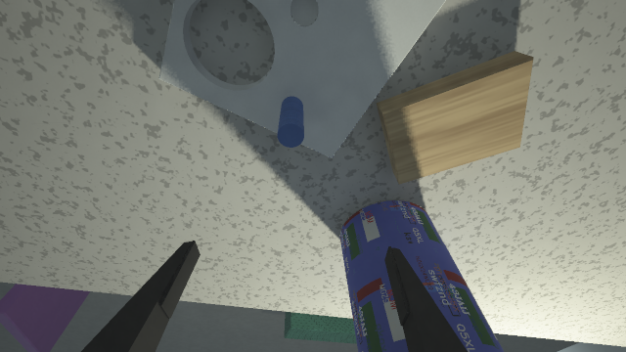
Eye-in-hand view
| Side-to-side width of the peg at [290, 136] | 1.2 cm |
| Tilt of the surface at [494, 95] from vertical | 90 deg |
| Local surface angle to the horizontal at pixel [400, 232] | 90 deg |
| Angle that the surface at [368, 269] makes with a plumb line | 0 deg |
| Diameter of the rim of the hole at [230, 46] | 4.1 cm |
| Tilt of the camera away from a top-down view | 38 deg |
